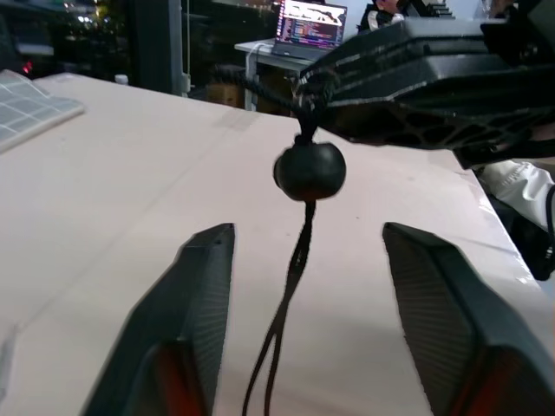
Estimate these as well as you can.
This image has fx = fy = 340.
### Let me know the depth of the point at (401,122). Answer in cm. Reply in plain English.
The point at (401,122) lies at roughly 8.5 centimeters from the camera.

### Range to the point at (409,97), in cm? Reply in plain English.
From the lens, the point at (409,97) is about 7.9 centimeters away.

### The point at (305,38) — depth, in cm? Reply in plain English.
The estimated depth of the point at (305,38) from the camera is 143.8 centimeters.

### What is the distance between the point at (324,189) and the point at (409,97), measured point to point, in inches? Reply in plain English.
Between the point at (324,189) and the point at (409,97), the distance is 1.2 inches.

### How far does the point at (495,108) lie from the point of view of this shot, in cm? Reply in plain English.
The distance between the lens and the point at (495,108) is 8.6 centimeters.

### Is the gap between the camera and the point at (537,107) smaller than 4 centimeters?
No.

